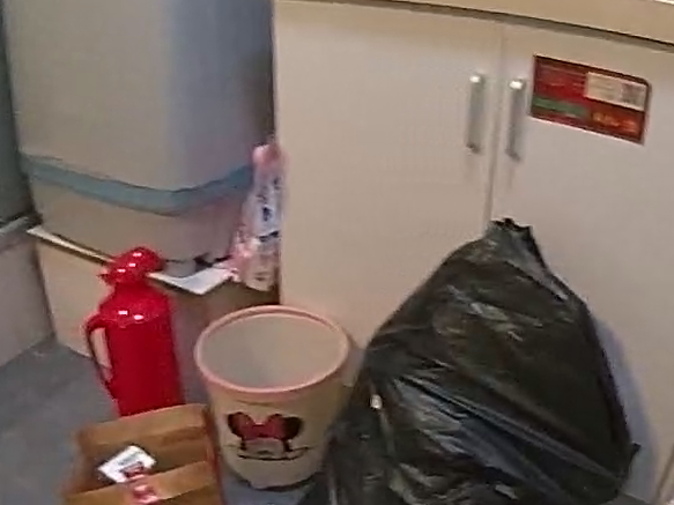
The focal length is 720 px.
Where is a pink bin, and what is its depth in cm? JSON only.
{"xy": [272, 392], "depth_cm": 101.5}
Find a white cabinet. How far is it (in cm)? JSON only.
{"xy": [520, 185], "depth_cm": 87.5}
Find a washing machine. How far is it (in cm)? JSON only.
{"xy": [161, 1], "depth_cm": 92.4}
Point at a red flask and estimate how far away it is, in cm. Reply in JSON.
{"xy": [128, 332], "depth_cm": 107.8}
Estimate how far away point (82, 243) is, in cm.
128.1
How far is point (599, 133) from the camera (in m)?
0.78
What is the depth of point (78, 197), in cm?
122.7
